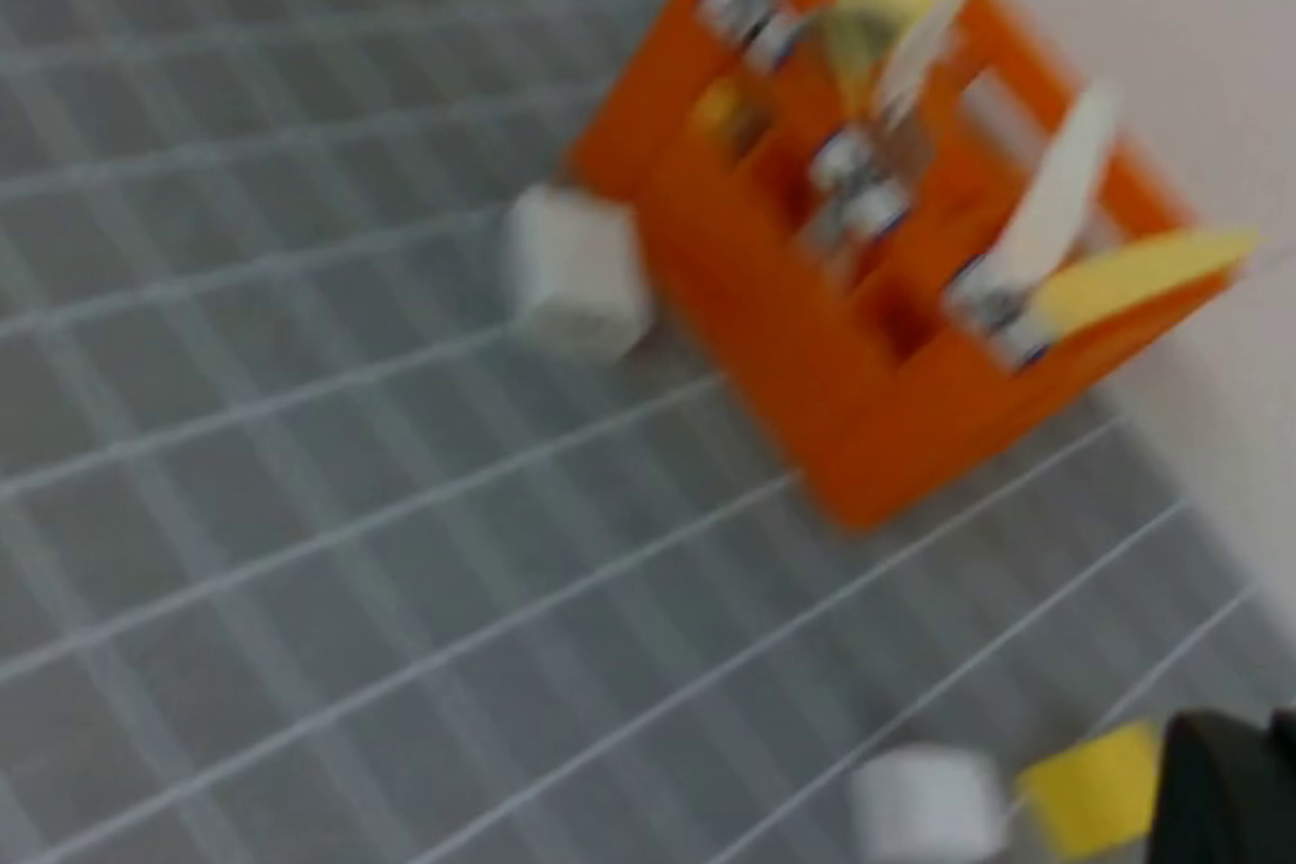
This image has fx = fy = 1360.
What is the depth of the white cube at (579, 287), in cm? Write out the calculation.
Physical size ≈ 6.5 cm
Endpoints: (575, 192), (583, 356)
Size in the image = sqrt((583 - 575)^2 + (356 - 192)^2) = 164 px
Distance = focal length * physical size / size in the image = 1360 * 6.5 / 164 = 53.9 cm
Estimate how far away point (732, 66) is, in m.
0.483
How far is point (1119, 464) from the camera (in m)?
0.641
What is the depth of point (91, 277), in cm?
42.2
